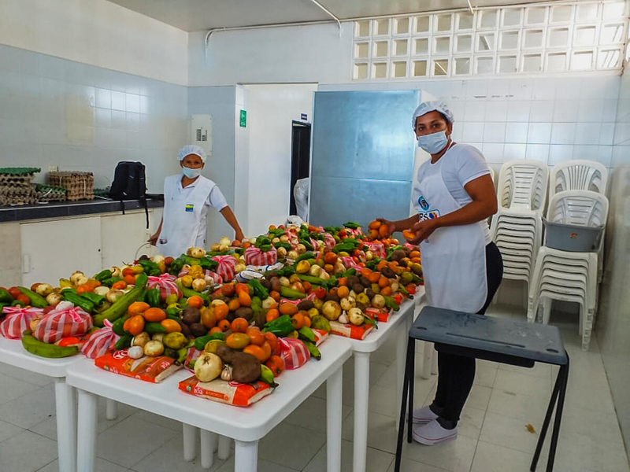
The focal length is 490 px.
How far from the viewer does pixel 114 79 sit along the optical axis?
203 inches

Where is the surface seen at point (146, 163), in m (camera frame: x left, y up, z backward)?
(1.93, 0.83, -5.64)

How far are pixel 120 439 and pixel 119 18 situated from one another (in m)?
4.42

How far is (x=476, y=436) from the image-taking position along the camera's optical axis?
250 cm

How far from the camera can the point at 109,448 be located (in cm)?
228

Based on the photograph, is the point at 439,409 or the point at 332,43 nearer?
the point at 439,409

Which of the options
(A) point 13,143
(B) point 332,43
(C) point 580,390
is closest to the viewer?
(C) point 580,390

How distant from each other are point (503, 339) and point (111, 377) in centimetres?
128

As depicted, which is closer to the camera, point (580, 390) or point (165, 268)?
point (165, 268)

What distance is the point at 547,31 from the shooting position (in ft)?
14.8

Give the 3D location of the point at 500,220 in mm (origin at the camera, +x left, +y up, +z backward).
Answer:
(-1680, 139, -4480)

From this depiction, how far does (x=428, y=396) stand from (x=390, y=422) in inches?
16.7

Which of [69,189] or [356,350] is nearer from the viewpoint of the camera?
[356,350]

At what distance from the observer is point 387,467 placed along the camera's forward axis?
2199 millimetres

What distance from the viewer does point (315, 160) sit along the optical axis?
189 inches

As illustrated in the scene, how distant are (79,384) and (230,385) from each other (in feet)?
1.46

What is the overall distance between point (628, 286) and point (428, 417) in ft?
4.81

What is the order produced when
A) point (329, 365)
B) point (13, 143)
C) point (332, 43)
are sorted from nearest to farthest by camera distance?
point (329, 365), point (13, 143), point (332, 43)

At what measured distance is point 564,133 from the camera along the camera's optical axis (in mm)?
4539

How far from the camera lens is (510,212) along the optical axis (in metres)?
4.41

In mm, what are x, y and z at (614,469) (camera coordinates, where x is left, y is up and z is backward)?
(-1371, -1068, -2264)

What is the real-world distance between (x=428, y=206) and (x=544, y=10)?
3.28 m

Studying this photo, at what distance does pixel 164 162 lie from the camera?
19.4 ft
